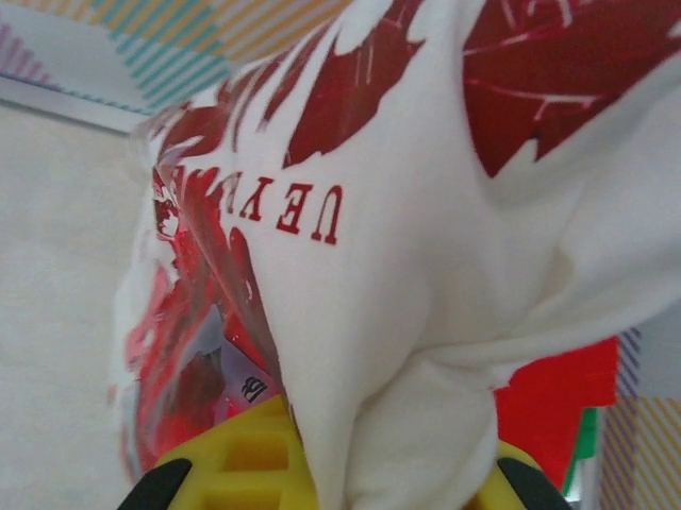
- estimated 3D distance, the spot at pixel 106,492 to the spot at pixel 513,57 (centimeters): 33.0
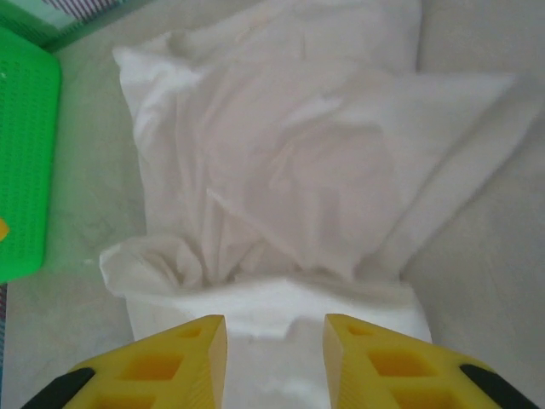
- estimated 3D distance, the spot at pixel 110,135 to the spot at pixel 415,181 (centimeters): 32.8
